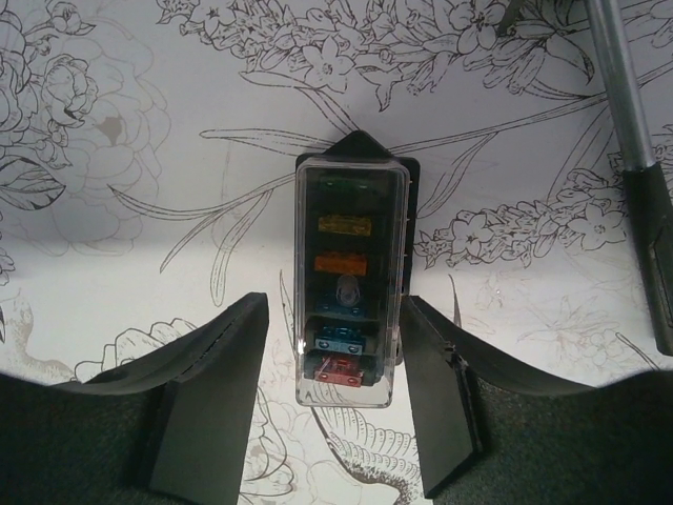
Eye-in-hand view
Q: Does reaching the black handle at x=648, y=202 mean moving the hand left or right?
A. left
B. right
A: B
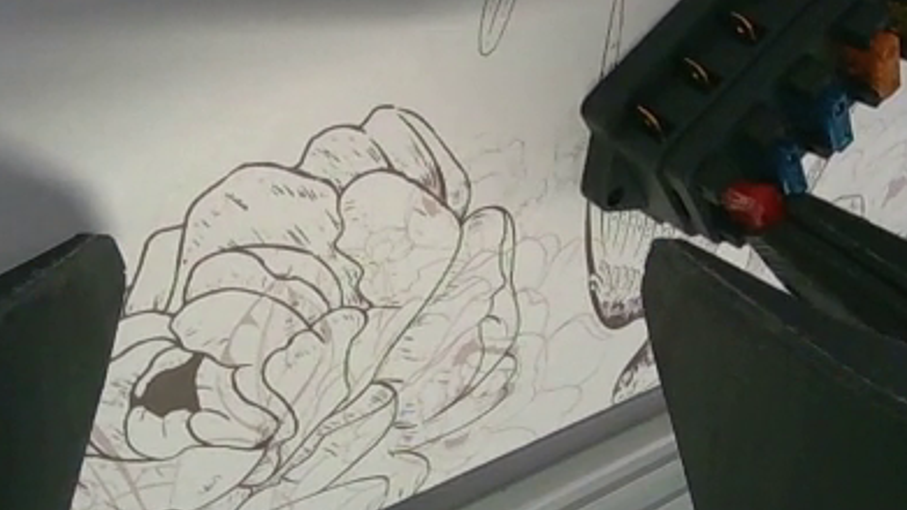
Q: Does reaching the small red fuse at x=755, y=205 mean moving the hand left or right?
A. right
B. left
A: A
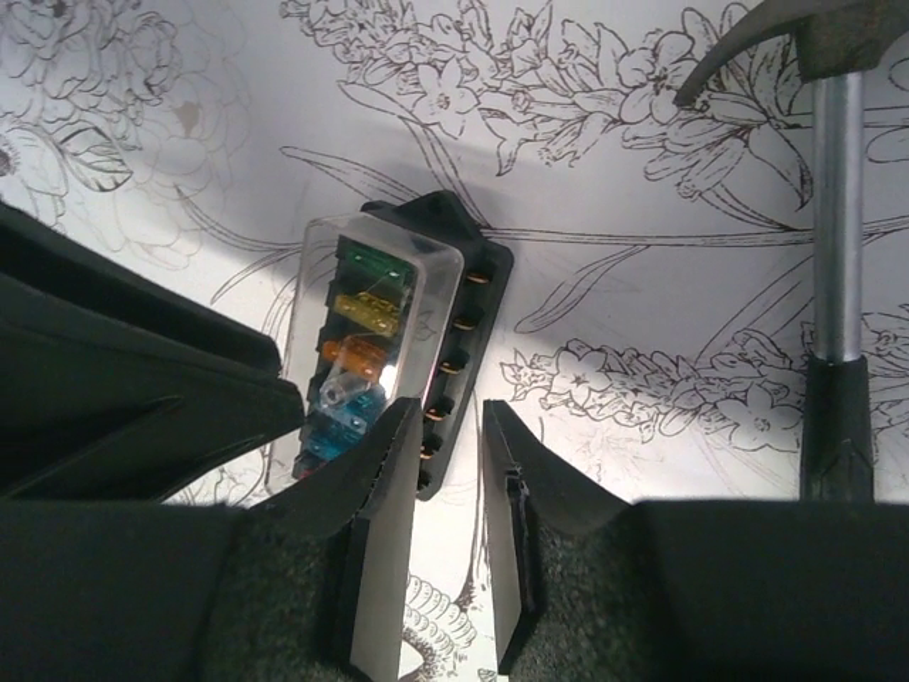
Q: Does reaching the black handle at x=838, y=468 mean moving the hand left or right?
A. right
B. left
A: A
